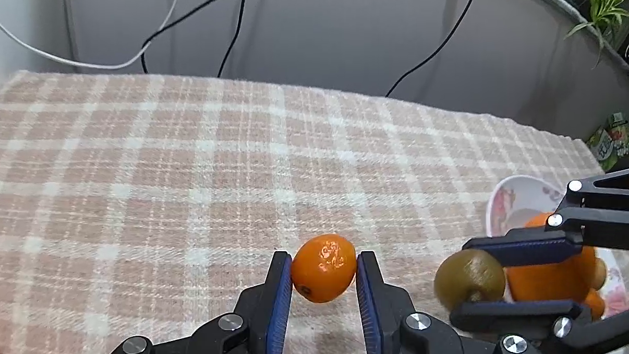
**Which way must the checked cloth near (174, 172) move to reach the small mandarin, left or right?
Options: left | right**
right

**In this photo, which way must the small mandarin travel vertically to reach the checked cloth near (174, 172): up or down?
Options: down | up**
up

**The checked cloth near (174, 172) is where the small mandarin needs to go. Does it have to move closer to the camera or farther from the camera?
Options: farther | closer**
farther

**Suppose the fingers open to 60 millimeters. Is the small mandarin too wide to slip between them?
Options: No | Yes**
No

